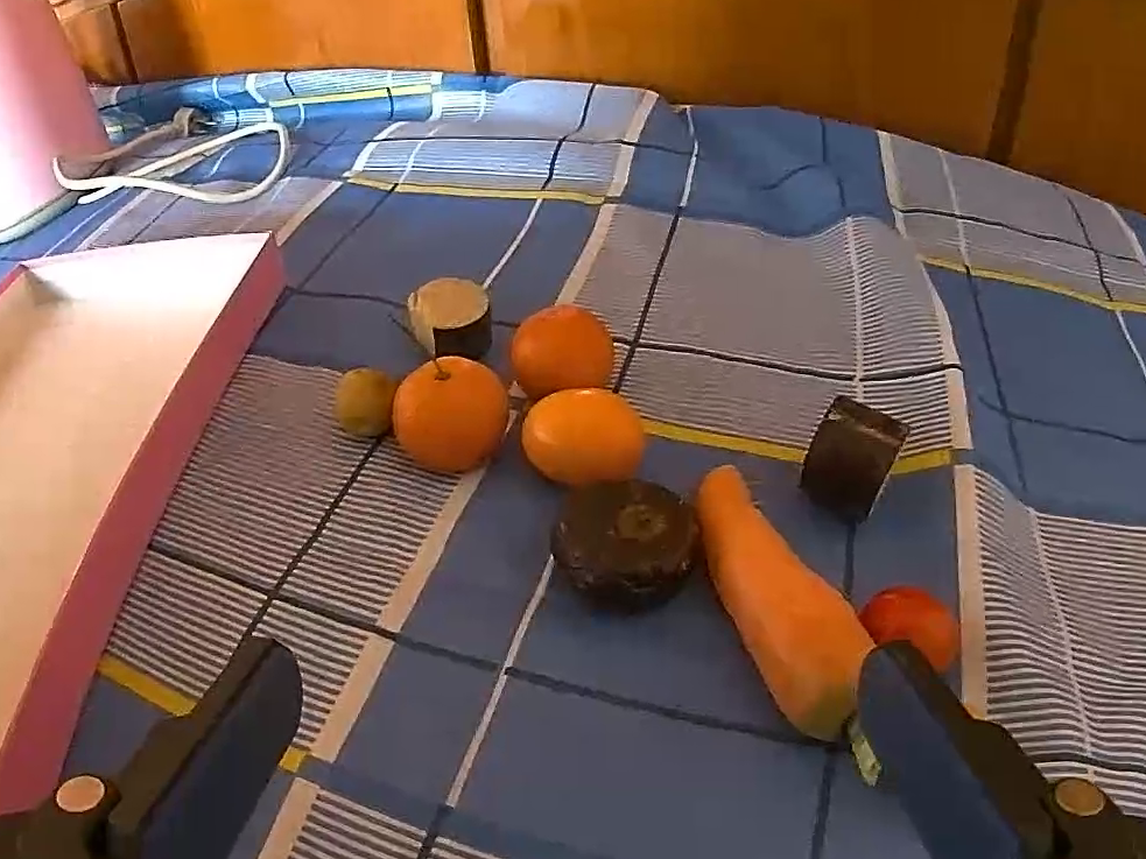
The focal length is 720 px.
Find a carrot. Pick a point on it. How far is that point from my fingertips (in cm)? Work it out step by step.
Where the fingertips would meet: pixel (584, 632), depth ≈ 12.9 cm
Carrot: pixel (803, 639), depth ≈ 17.4 cm
Forward = object depth - fingertip depth = 17.4 - 12.9 = 4.5 cm
Right of the fingertips ≈ 5.7 cm
Down from the fingertips ≈ 1.6 cm
Total distance = √(forward² + right² + down²) = √(4.5² + 5.7² + 1.6²) = 7.4 cm
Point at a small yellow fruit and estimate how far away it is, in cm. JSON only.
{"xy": [363, 396], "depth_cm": 25.3}
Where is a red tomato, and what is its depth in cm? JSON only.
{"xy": [900, 612], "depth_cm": 18.0}
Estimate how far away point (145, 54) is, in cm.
52.6
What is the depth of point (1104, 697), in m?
0.168
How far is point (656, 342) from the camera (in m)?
0.300
